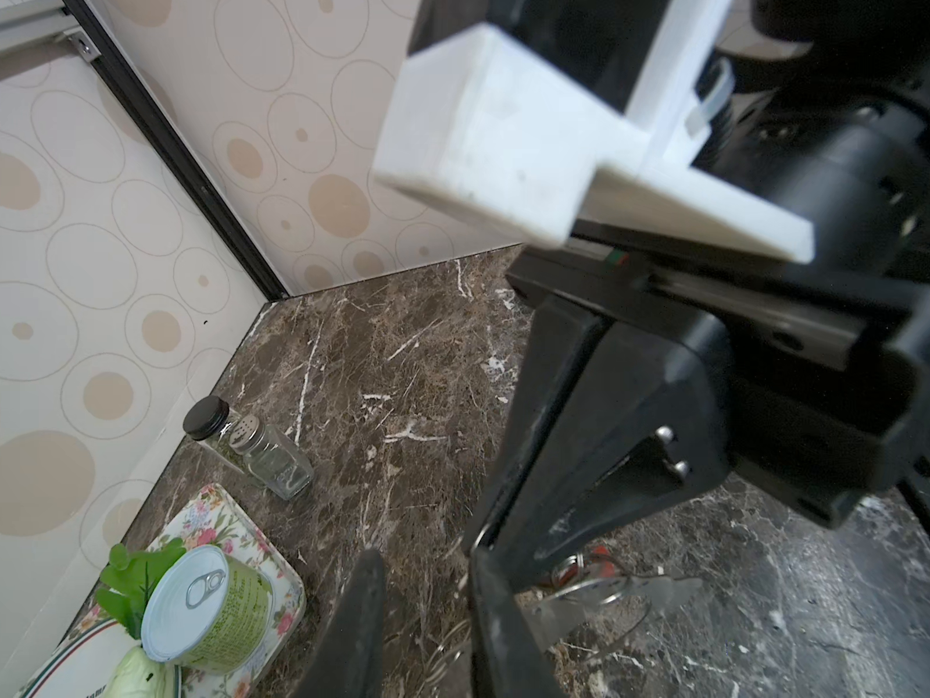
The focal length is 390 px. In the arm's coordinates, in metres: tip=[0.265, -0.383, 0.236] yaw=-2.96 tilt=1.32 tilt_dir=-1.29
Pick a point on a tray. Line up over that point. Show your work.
Tray: at (288, 579)
Where the gripper would land: below the image
Error right in the image ~ -0.212 m
Error up in the image ~ 0.098 m
Image right, in the arm's axes = (cos(yaw), sin(yaw)) = (cos(-2.96), sin(-2.96)) = (-0.984, -0.181)
Image up, in the arm's axes = (-sin(yaw), cos(yaw)) = (0.181, -0.984)
Move = error right * image right + error up * image up = -0.212 * (-0.984, -0.181) + 0.098 * (0.181, -0.984) = (0.226, -0.058) m
New position = tip + move = (0.265, -0.383) + (0.226, -0.058) = (0.491, -0.441) m
Distance to move = sqrt(0.226**2 + (-0.058)**2) = 0.233 m
Lined up before the move (within 0.02 m)? 0.233 >= 0.02, so no
